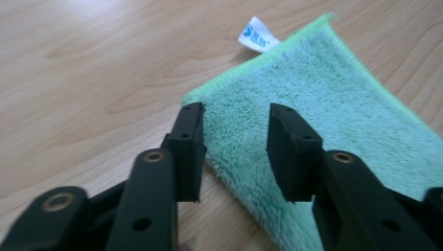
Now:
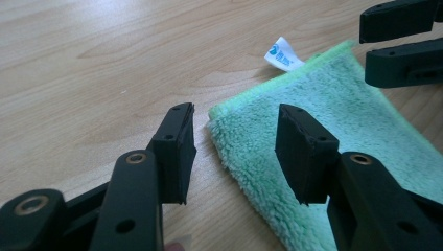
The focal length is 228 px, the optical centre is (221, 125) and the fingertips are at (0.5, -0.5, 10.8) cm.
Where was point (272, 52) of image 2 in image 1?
[246, 34]
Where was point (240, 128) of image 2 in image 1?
[212, 115]
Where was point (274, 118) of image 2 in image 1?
[247, 102]
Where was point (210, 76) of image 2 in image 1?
[184, 65]
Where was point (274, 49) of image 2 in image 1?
[248, 31]
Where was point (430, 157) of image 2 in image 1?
[415, 128]
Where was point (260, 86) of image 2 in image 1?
[233, 70]
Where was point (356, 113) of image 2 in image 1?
[337, 90]
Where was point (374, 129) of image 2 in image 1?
[356, 104]
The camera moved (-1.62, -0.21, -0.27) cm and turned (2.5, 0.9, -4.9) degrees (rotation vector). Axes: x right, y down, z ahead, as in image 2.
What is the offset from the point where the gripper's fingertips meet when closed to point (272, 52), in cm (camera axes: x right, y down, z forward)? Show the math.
Same point in image 1: (246, 34)
Lens distortion: small
With the camera's turn undone = (246, 34) rotated by (-2.5, -0.9, 4.9) degrees = (249, 48)
Parallax in x = 249 − 272 = -23 px
Pixels from centre = 249 − 221 = 28 px
Depth = (focal length × move right − pixels from centre × move ahead) ÷ parallax = (228 × (-1.62) − 28 × (-0.27)) ÷ (-23) = (-369.36 − (-7.56)) ÷ (-23) = -361.8 ÷ (-23) = 15.7 cm
Right of the camera = (x − centre x) × depth ÷ focal length = (272 − 221) × 15.7 ÷ 228 = 3.5 cm
Down from the camera = (y − centre y) × depth ÷ focal length = (52 − 125) × 15.7 ÷ 228 = -5.0 cm
Offset = (right, down, depth) − fingertips = (3.5, -5.0, 15.7) − (0.5, -0.5, 10.8) = (3.0, -4.5, 4.9) cm
Is that point where the fingertips would close? no
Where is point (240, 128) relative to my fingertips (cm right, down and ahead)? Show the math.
Same point in image 1: (212, 115)
Lens distortion: small
With the camera's turn undone = (212, 115) rotated by (-2.5, -0.9, 4.9) degrees = (209, 124)
Parallax in x = 209 − 240 = -31 px
Pixels from centre = 209 − 221 = -12 px
Depth = (focal length × move right − pixels from centre × move ahead) ÷ parallax = (228 × (-1.62) − (-12) × (-0.27)) ÷ (-31) = (-369.36 − 3.24) ÷ (-31) = -372.6 ÷ (-31) = 12.0 cm
Right of the camera = (x − centre x) × depth ÷ focal length = (240 − 221) × 12.0 ÷ 228 = 1.0 cm
Down from the camera = (y − centre y) × depth ÷ focal length = (128 − 125) × 12.0 ÷ 228 = 0.2 cm
Offset = (right, down, depth) − fingertips = (1.0, 0.2, 12.0) − (0.5, -0.5, 10.8) = (0.5, 0.7, 1.2) cm
Is that point where the fingertips would close? maybe
